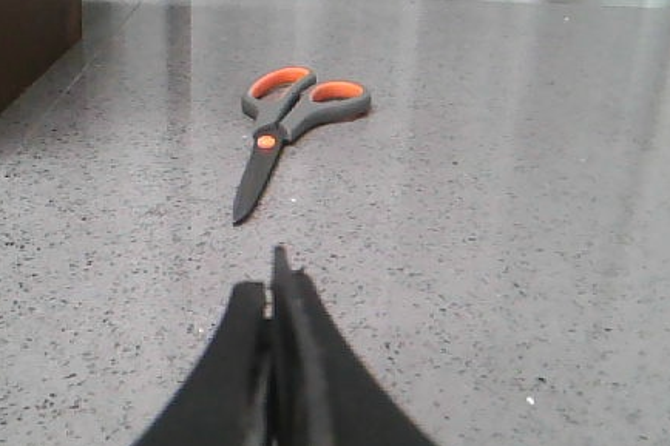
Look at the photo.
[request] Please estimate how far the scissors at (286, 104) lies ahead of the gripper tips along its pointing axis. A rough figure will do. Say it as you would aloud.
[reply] thirty-four centimetres
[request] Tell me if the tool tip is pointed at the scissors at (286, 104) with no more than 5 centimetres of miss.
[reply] nope
